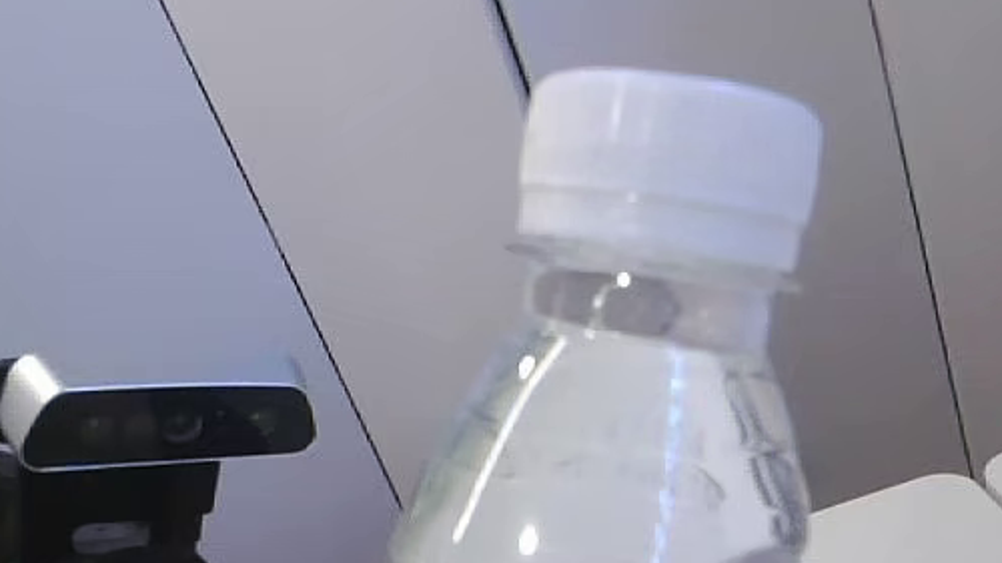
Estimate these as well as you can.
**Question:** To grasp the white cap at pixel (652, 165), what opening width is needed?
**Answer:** 1.7 centimetres

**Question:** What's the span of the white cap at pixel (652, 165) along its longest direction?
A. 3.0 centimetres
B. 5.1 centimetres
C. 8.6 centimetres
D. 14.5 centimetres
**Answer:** A

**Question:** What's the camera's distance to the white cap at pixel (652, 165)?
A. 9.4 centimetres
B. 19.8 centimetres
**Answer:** A

